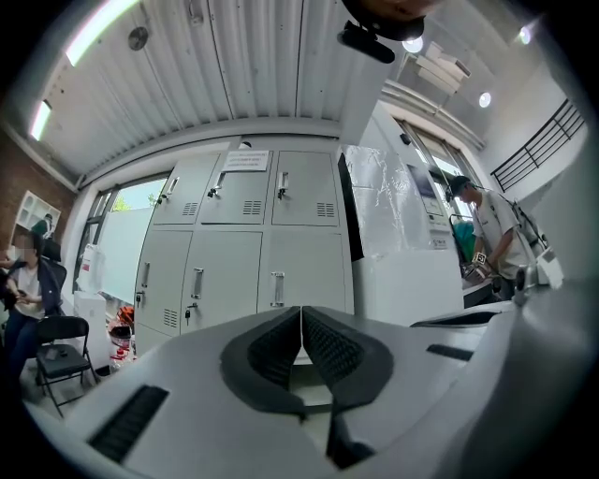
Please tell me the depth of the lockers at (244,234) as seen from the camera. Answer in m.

0.486 m

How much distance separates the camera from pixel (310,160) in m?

0.625 m

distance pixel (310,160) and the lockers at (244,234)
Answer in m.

0.458 m

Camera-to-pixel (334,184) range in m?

0.585 m

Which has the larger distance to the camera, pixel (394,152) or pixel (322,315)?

pixel (394,152)

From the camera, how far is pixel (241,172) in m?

0.577 m

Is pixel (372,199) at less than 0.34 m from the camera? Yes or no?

no

